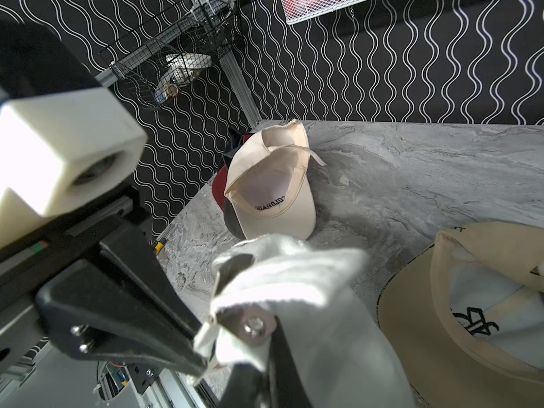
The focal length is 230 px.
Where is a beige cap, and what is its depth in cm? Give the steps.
Pixel: (267, 191)
Opposite edges: (227, 172), (308, 185)
Apparent span = sqrt((308 - 227)**2 + (185 - 172)**2) = 82 px
Physical span ~ 18.1 cm
Depth = focal length * physical span / apparent span = 230 * 18.1 / 82 = 50.8 cm
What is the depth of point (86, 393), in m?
0.472
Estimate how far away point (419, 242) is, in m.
0.406
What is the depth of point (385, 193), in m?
0.495
